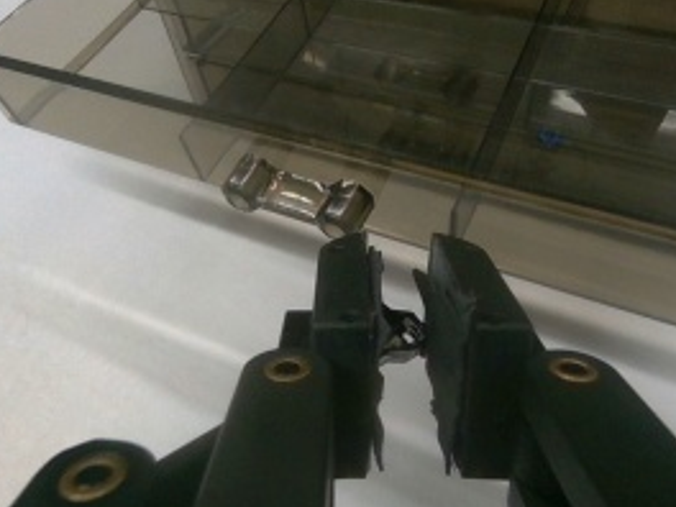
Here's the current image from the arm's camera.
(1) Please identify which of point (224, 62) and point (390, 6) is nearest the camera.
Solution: point (390, 6)
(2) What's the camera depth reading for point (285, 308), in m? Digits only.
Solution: 0.203
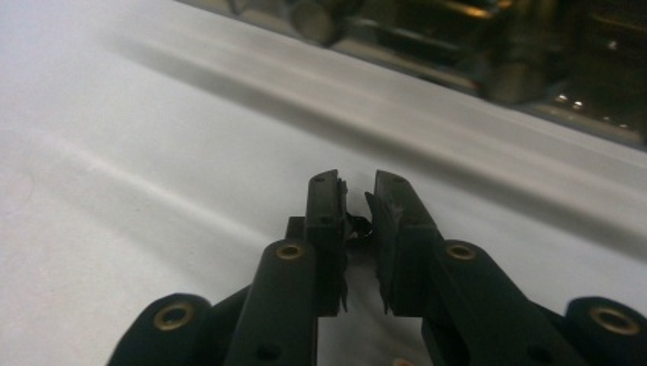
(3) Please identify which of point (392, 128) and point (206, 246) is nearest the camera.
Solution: point (206, 246)
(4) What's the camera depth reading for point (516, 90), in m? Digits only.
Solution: 0.132
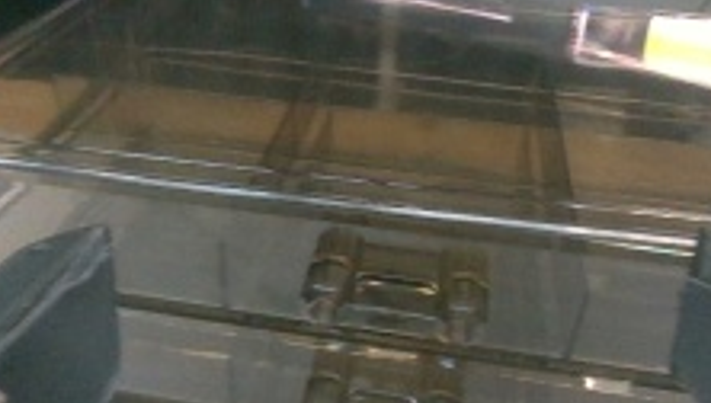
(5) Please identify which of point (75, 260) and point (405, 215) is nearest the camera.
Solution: point (75, 260)
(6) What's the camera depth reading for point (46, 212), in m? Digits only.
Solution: 0.142
